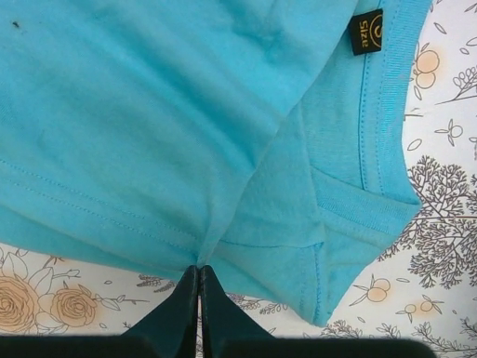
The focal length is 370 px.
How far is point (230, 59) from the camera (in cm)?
15.7
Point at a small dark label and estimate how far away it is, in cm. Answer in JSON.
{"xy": [364, 27], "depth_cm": 15.2}
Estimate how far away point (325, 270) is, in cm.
18.4
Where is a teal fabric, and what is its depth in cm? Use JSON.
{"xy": [162, 137], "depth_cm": 15.6}
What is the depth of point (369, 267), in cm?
20.1
